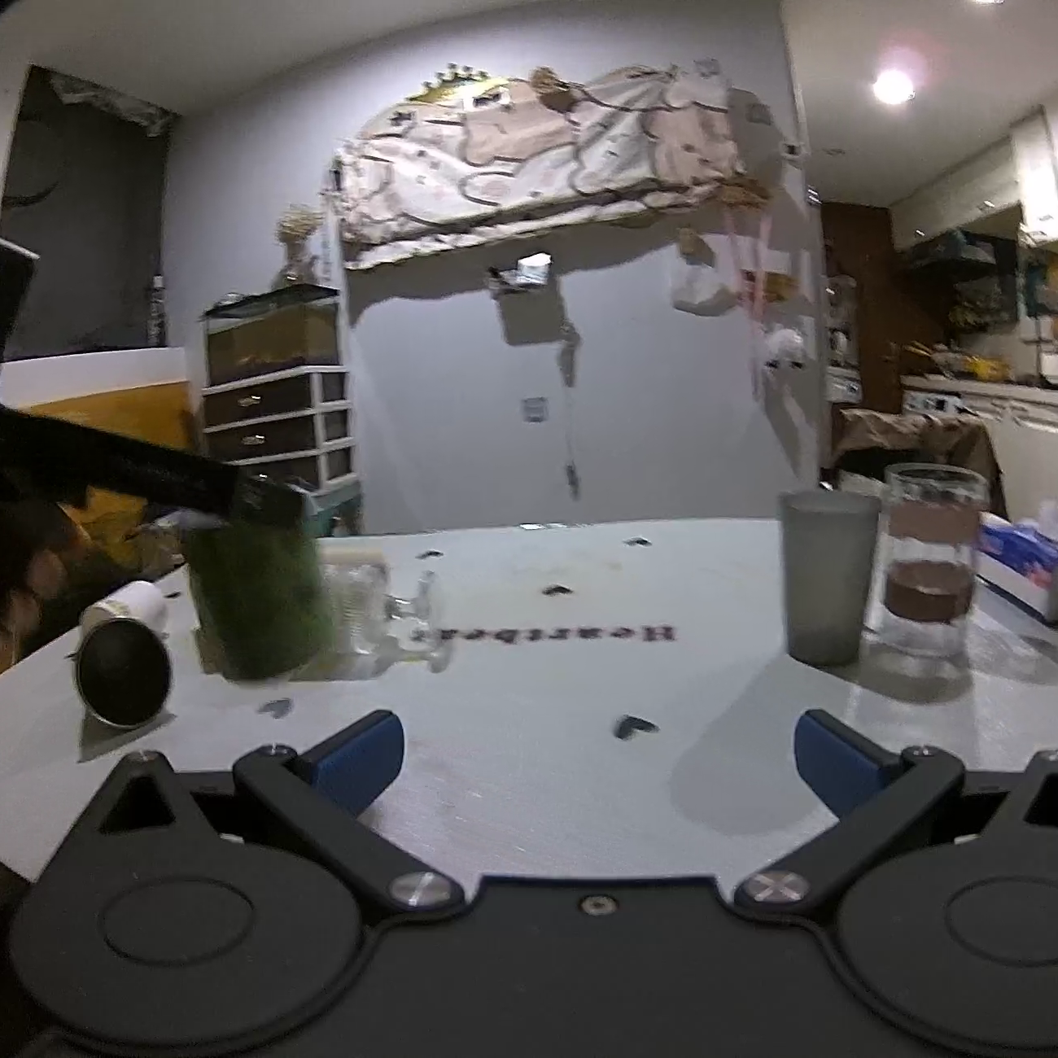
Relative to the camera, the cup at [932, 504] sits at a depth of thirty-six centimetres.
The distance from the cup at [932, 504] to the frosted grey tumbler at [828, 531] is eight centimetres.
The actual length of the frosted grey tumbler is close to twelve centimetres.
